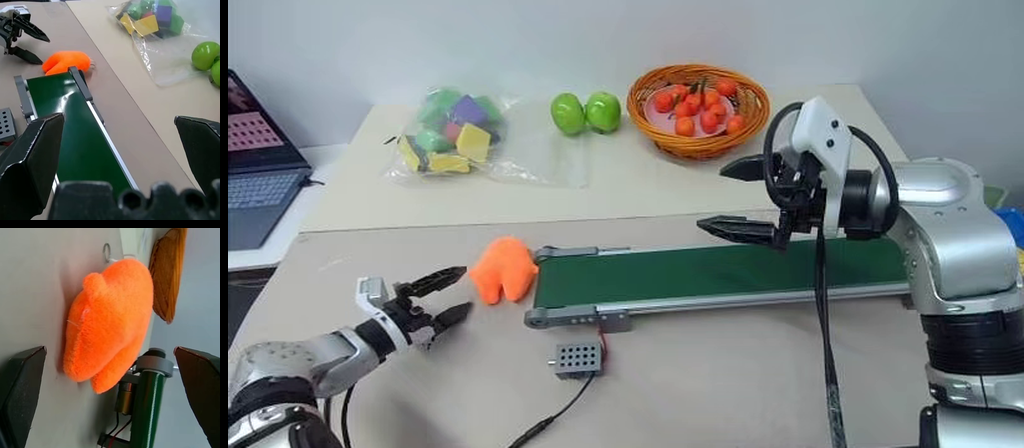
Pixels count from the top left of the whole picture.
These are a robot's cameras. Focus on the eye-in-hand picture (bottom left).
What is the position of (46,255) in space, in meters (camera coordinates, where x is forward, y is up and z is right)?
(0.097, 0.042, -0.032)

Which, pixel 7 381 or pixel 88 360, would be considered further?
pixel 88 360

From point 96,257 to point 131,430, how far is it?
16.8 centimetres

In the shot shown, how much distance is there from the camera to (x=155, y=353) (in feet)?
0.716

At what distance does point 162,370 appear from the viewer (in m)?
0.208

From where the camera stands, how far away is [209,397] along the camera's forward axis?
0.250ft

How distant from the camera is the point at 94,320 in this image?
0.108m

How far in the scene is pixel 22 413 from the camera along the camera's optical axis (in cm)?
6.7

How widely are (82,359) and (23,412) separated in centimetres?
4.9

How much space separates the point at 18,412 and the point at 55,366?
0.174 feet

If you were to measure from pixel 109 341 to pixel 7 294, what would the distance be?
0.195ft

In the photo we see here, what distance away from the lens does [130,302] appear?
12.1 centimetres

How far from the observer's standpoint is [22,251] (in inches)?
3.20

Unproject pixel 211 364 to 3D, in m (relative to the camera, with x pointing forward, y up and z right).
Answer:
(0.076, -0.010, 0.038)

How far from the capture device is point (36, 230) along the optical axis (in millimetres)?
88

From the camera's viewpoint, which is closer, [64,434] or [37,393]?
[37,393]

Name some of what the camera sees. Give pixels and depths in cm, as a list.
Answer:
- toy (107, 325): 11.1 cm
